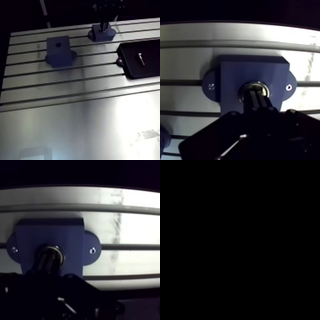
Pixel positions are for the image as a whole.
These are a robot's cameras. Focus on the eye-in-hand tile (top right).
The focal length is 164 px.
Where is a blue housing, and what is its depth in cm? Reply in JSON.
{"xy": [253, 68], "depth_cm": 16.7}
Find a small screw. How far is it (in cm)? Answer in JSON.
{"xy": [212, 86], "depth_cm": 19.3}
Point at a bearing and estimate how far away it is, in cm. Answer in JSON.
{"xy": [254, 86], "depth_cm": 17.3}
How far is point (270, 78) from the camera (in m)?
0.173
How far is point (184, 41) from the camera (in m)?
0.184
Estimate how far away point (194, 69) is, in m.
0.194
